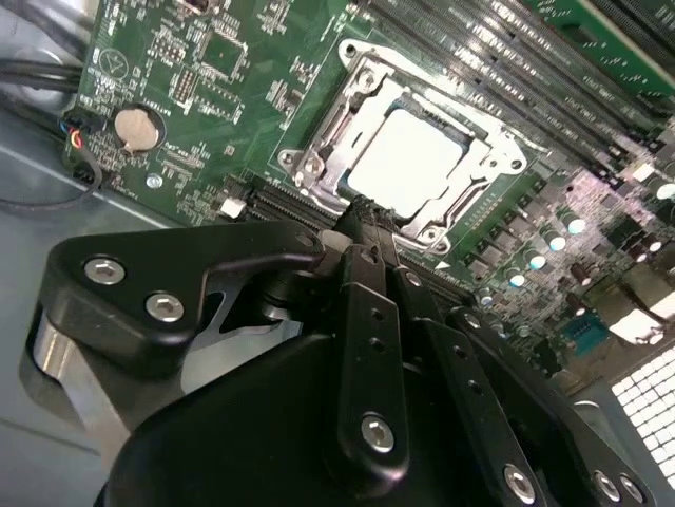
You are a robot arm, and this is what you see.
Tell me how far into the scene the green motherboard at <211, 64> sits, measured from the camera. 18 cm
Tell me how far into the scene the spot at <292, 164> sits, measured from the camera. 20 cm
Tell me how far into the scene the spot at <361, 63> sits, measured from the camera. 17 cm
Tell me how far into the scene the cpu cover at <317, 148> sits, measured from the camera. 19 cm
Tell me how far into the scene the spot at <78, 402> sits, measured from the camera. 7 cm
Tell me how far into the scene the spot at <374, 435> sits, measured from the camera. 6 cm
